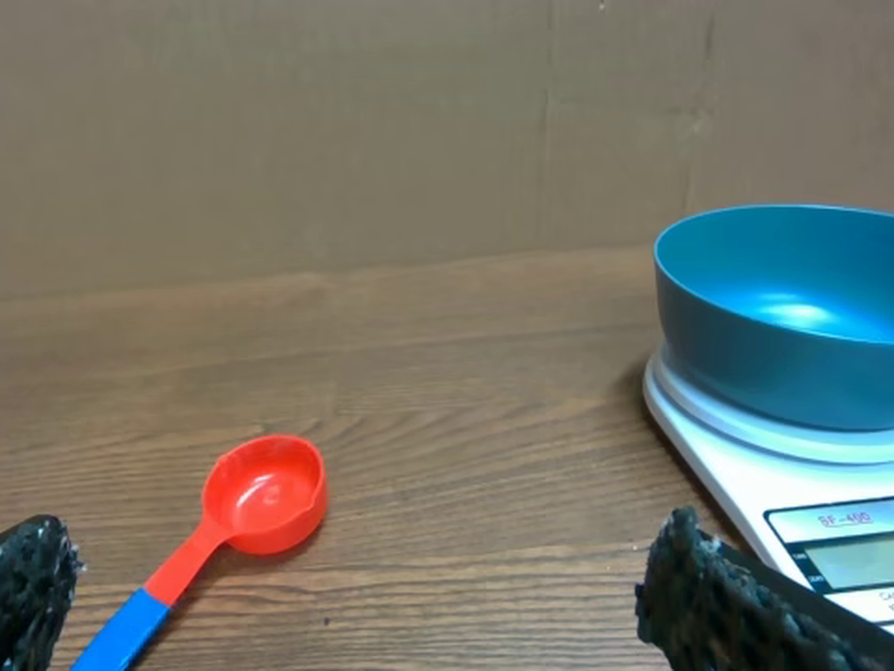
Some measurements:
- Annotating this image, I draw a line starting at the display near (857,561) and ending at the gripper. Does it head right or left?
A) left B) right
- A
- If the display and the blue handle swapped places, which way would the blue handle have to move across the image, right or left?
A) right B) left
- A
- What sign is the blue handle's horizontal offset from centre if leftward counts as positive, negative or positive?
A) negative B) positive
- B
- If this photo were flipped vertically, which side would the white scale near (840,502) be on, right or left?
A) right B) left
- A
